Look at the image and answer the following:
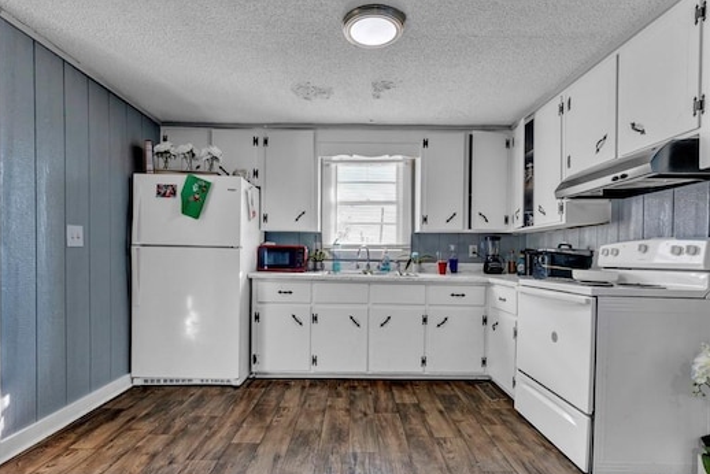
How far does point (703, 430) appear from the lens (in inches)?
70.2

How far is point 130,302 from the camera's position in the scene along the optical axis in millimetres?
3119

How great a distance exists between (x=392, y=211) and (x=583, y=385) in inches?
92.8

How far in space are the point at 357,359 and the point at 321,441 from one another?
43.0 inches

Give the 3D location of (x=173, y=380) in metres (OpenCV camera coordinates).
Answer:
(-1.37, 1.09, 3.08)

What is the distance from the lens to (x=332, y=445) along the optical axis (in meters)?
2.12

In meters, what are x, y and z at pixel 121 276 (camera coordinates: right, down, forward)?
(-1.71, 0.29, 3.02)

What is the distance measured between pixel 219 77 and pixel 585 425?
9.40 feet

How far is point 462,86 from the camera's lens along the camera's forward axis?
2.84 meters

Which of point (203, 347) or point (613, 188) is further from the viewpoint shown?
point (203, 347)

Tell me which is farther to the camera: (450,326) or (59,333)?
(450,326)

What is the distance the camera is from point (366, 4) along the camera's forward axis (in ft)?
6.38

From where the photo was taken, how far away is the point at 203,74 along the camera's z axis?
107 inches

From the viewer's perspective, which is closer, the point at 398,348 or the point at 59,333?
the point at 59,333

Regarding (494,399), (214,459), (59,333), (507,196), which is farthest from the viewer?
(507,196)

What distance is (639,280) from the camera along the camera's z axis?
2.20 meters

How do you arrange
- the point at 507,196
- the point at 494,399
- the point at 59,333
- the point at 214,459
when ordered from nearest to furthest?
1. the point at 214,459
2. the point at 59,333
3. the point at 494,399
4. the point at 507,196

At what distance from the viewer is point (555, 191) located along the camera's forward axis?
2.58 meters

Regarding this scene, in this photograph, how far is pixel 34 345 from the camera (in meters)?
2.19

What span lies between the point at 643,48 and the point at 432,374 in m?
2.48

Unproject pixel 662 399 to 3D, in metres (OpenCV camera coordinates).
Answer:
(1.38, 0.73, 1.80)

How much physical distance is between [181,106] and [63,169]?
3.66 feet

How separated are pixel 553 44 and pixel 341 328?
7.66 ft
